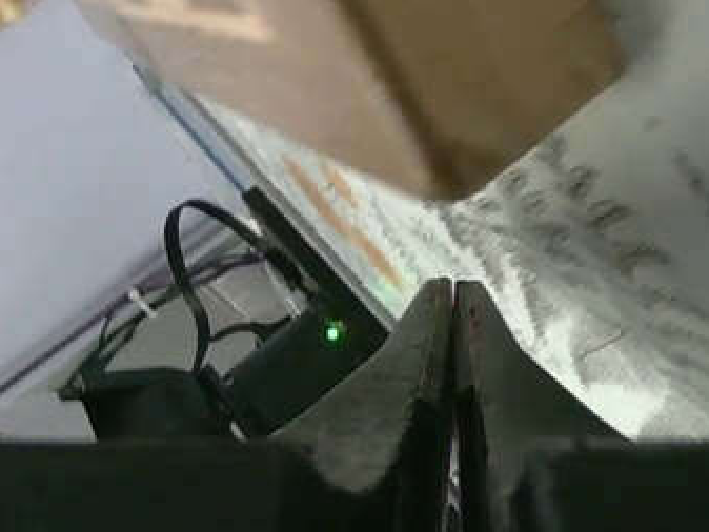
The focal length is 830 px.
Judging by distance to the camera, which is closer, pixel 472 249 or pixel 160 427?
pixel 472 249

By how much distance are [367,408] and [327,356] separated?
1.043ft

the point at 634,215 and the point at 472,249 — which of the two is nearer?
the point at 634,215

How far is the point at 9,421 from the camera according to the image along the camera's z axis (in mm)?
366

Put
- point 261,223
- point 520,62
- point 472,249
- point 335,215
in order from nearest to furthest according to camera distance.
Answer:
1. point 520,62
2. point 472,249
3. point 335,215
4. point 261,223

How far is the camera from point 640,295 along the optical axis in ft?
0.380

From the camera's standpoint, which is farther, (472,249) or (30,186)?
(30,186)

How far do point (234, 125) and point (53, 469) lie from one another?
0.332m

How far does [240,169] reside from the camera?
0.469 m

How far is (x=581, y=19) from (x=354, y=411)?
0.151 ft

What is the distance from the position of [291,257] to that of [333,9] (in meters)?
0.369

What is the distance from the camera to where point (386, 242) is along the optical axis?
0.252m

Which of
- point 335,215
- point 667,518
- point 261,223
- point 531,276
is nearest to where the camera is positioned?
point 667,518

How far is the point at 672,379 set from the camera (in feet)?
0.417

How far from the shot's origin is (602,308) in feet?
0.436

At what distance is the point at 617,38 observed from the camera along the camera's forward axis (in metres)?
0.078

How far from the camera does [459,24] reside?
0.071 metres

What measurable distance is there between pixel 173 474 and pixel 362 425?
50mm

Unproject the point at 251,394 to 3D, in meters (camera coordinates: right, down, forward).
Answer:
(-0.047, 0.060, 0.404)

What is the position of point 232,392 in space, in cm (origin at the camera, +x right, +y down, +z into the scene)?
(-5.7, 5.9, 40.9)

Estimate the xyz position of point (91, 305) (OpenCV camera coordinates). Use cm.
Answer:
(-23.1, 3.4, 77.2)

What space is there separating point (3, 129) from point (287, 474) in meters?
0.618

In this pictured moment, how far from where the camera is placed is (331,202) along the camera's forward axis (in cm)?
28.7
